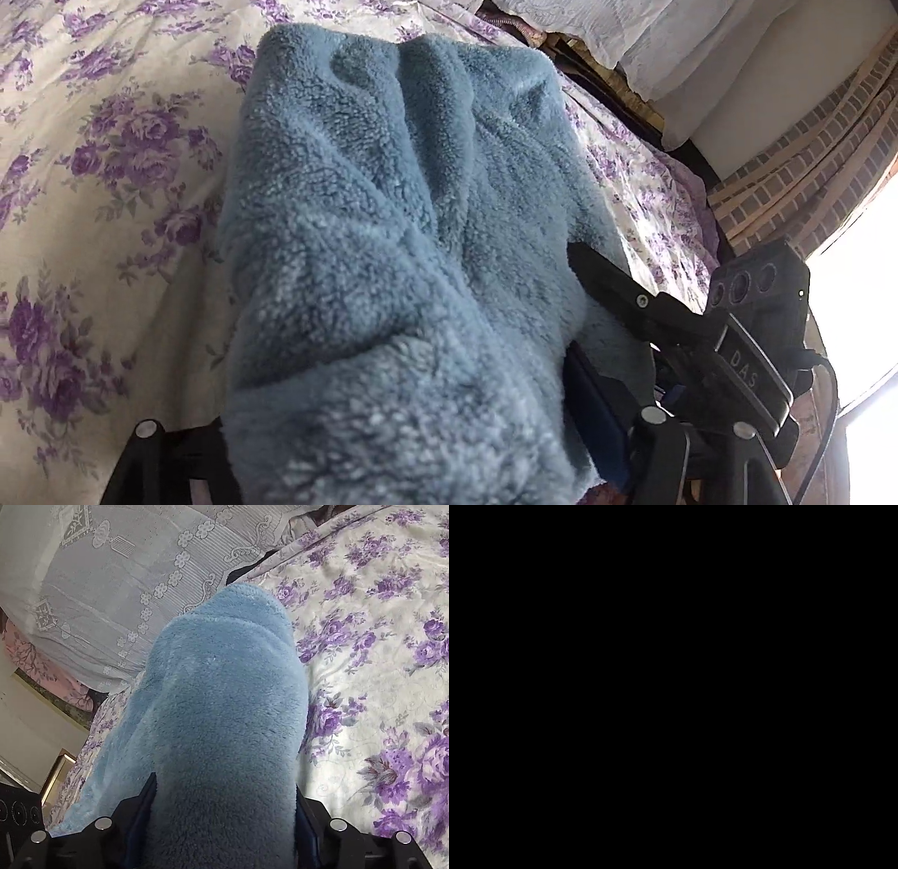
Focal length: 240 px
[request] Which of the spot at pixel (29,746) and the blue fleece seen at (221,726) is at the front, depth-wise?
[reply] The blue fleece seen at (221,726).
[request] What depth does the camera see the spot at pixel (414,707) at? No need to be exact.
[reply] 10 centimeters.
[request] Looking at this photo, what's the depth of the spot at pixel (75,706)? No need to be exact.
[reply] 140 centimeters.
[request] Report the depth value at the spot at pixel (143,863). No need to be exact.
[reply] 7 centimeters.
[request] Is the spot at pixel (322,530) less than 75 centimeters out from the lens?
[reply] Yep.
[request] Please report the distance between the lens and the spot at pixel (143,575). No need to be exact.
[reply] 62 centimeters.
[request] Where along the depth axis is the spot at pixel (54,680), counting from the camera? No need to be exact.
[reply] 130 centimeters.
